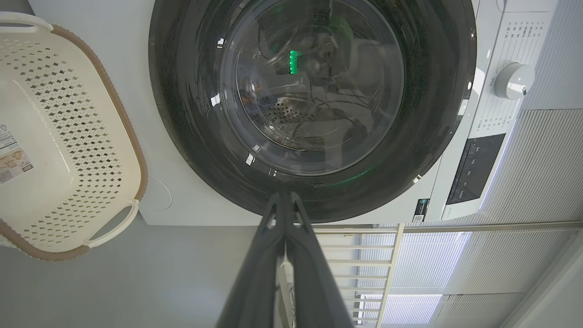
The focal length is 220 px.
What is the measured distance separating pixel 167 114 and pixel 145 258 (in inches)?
17.58

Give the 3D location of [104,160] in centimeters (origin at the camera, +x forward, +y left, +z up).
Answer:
(40.4, 34.7, -0.1)

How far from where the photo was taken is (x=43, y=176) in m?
0.35

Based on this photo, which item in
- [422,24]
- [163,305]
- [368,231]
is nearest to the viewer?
[422,24]

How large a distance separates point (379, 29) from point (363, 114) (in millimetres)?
128

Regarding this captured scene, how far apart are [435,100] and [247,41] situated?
0.978 ft

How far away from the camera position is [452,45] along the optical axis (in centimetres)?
27.4

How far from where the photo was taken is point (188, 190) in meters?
0.48

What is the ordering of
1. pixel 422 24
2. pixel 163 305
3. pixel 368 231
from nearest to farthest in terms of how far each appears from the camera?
pixel 422 24
pixel 163 305
pixel 368 231

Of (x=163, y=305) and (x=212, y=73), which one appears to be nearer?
(x=212, y=73)

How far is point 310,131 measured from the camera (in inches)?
16.50

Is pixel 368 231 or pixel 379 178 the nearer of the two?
pixel 379 178

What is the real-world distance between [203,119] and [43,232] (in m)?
0.29

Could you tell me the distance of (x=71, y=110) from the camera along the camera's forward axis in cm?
36.4

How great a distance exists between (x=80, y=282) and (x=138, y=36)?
0.47 metres

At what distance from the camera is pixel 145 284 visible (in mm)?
580

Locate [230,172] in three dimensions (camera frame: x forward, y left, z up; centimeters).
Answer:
(39.9, 10.7, -2.3)

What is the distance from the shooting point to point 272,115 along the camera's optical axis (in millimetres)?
414

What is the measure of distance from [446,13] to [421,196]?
307 mm

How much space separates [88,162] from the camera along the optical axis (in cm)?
40.5

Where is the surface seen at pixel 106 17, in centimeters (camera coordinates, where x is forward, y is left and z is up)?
(32.4, 28.1, 21.8)

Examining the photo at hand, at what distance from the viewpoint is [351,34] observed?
0.34 m
